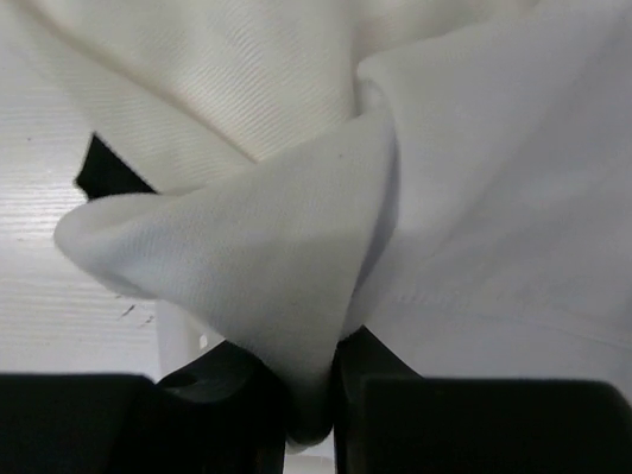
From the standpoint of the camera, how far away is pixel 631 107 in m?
0.229

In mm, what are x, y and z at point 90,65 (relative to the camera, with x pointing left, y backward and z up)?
(119, -248, 90)

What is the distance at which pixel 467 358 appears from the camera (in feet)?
0.856

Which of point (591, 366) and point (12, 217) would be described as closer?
point (591, 366)

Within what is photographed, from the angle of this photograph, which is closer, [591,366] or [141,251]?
[141,251]

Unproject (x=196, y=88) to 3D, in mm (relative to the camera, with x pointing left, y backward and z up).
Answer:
(58, -228, 72)

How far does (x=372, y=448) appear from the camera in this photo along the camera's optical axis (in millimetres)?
31

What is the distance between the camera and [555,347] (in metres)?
0.261

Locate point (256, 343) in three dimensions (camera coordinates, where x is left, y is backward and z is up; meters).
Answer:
(0.012, -0.097, -0.022)

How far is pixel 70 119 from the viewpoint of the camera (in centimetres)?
28.8

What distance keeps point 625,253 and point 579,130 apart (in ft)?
0.250

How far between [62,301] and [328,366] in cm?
27.5

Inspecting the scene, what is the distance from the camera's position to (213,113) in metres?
0.222

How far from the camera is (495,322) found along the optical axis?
0.844 ft

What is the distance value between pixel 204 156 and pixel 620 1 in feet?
0.688

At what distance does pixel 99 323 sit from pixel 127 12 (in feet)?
0.619

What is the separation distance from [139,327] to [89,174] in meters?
0.101

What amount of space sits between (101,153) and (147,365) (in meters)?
0.138

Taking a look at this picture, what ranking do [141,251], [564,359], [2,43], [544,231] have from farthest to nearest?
1. [2,43]
2. [564,359]
3. [544,231]
4. [141,251]

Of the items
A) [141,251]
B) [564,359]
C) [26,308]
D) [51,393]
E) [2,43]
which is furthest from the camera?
[26,308]

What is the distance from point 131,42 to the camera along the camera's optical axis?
0.247 meters

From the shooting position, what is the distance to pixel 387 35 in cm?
24.2
